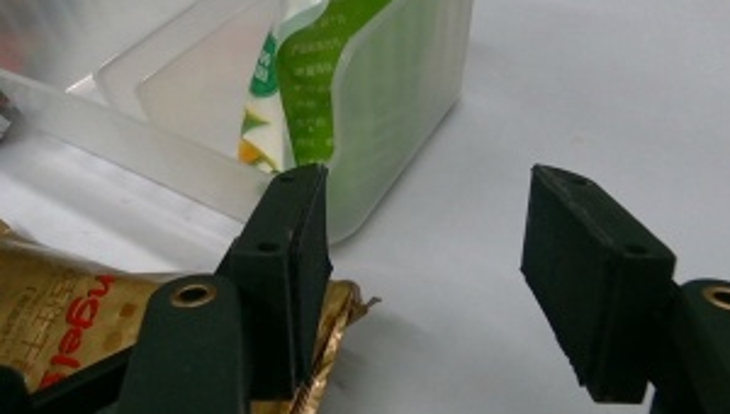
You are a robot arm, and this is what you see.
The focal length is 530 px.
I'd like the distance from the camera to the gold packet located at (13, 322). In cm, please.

about 17.5cm

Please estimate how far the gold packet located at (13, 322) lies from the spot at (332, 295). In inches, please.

about 4.1in

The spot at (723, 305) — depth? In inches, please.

about 2.6in

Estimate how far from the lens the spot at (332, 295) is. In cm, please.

about 16.9cm

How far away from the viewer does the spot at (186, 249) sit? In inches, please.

about 9.0in

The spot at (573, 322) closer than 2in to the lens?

no

